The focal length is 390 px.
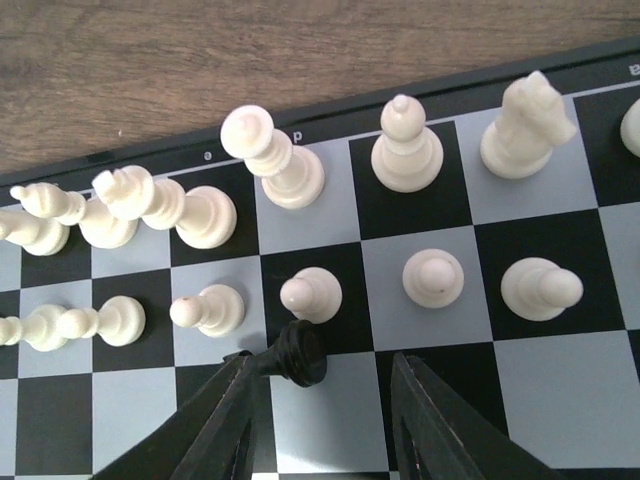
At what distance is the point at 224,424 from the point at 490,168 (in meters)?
0.09

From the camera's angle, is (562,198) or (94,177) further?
(94,177)

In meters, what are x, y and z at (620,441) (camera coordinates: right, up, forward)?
(0.073, -0.049, 0.094)

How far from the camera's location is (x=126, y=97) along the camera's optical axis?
0.542ft

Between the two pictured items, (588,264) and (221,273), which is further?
(221,273)

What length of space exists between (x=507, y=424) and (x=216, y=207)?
99 millimetres

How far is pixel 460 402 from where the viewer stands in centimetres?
6.9

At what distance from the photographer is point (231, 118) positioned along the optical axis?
87 millimetres

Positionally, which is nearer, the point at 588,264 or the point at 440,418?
the point at 440,418

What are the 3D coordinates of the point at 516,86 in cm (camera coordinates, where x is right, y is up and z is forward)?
(4.3, 3.3, 8.3)

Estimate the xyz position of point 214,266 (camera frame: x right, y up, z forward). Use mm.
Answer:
(-33, -8, 125)

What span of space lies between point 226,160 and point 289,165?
3.3 cm

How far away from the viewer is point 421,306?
108 mm

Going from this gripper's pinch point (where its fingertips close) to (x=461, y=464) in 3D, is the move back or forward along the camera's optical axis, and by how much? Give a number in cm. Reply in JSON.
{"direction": "back", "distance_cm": 4.1}

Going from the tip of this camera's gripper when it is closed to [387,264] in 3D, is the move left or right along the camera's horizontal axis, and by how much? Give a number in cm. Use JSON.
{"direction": "right", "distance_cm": 1.8}

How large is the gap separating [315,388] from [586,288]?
7.7 centimetres

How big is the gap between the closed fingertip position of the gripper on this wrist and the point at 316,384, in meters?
0.02

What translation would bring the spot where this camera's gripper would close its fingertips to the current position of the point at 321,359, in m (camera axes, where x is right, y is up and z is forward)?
(-0.001, 0.002, 0.011)

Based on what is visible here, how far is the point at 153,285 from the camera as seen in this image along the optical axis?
129mm

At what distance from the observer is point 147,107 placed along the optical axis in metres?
0.16

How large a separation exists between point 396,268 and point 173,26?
0.14 metres

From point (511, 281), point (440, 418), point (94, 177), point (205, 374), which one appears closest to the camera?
point (440, 418)

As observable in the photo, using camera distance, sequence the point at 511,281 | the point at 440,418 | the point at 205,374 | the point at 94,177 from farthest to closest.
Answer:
1. the point at 94,177
2. the point at 205,374
3. the point at 511,281
4. the point at 440,418

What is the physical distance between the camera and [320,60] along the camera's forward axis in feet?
0.48

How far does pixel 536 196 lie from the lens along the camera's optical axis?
0.11 meters

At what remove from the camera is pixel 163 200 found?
0.10 meters

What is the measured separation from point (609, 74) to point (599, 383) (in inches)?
3.25
